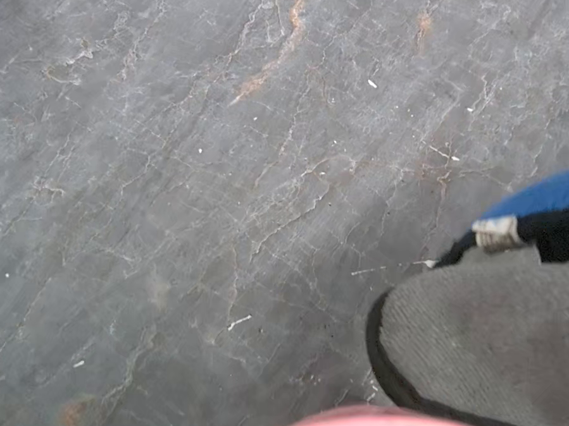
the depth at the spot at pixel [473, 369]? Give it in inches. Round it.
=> Roughly 5 in from the viewpoint.
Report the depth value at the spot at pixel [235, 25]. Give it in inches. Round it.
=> Estimated at 15 in.
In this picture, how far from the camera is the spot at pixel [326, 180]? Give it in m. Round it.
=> Maybe 0.31 m.
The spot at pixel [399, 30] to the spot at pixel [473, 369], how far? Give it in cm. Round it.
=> Roughly 32 cm in a straight line.
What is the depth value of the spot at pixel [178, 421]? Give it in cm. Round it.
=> 25 cm, roughly.
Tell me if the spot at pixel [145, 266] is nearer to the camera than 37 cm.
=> yes
